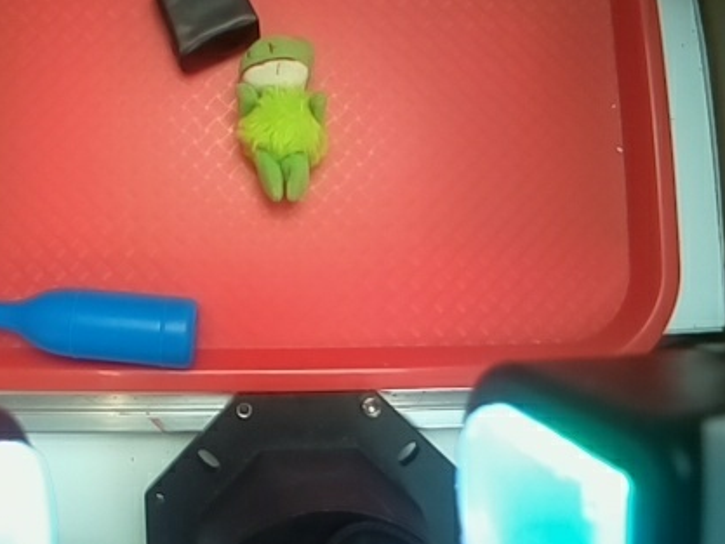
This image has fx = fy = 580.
Estimate, in the real 3D scene, the distance from the spot at pixel x=225, y=282 to the spot at pixel x=548, y=188. In cm, please. Tell me briefly.
Roughly 16.9 centimeters in a straight line.
Tell me the distance from the viewpoint to the spot at pixel x=211, y=435. In cm, please. Tell me briefly.
Its depth is about 25.7 centimeters.
Order the spot at pixel x=548, y=188 and the spot at pixel x=33, y=421 by distance to the camera: which is closest? Tell me briefly.
The nearer one is the spot at pixel x=33, y=421.
What's the range from the camera to the spot at pixel x=225, y=282 in cm? Tell me briefly.
Roughly 27.1 centimeters.
I want to know how far the spot at pixel x=390, y=44 is from the spot at pixel x=405, y=452. In cm, please. Tell me briefly.
I get 19.7 centimeters.
